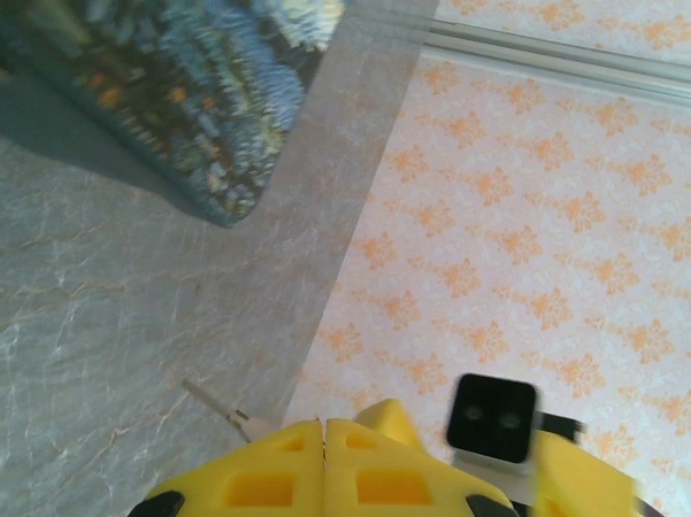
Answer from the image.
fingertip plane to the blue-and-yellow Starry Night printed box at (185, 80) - 2.5cm
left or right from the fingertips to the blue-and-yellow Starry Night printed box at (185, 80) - Left
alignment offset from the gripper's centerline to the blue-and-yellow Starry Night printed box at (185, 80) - 2.7cm left; 6.8cm up
